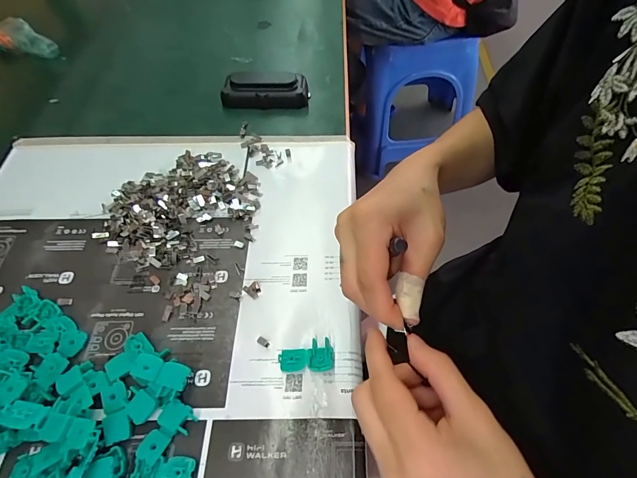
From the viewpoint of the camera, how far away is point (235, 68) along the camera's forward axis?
0.539 metres

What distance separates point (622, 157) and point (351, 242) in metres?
0.161

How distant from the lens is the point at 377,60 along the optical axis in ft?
3.419

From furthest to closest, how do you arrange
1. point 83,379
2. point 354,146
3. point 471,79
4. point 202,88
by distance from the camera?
point 471,79, point 202,88, point 354,146, point 83,379

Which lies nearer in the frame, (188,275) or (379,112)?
(188,275)

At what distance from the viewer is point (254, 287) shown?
0.340m

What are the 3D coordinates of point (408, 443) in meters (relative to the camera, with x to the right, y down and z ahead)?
(0.043, 0.097, 0.173)

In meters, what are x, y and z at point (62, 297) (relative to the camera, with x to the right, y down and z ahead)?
(-0.234, 0.053, 0.351)

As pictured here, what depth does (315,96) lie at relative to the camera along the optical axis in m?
0.488

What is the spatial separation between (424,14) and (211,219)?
805 millimetres

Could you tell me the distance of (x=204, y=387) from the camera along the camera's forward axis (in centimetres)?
30.0

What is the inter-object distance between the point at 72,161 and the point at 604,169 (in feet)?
1.717

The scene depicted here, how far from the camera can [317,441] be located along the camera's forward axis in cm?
27.0

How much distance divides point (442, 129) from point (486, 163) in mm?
1246

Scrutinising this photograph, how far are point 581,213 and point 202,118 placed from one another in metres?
0.417

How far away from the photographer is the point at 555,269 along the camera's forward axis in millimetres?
237

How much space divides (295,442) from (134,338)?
157mm

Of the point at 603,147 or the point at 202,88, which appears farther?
the point at 202,88

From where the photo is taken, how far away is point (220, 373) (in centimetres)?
30.4

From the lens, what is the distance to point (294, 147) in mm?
439

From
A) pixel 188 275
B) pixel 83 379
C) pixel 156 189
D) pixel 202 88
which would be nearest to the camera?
pixel 83 379

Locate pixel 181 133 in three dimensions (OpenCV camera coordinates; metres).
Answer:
(-0.165, -0.127, 0.456)
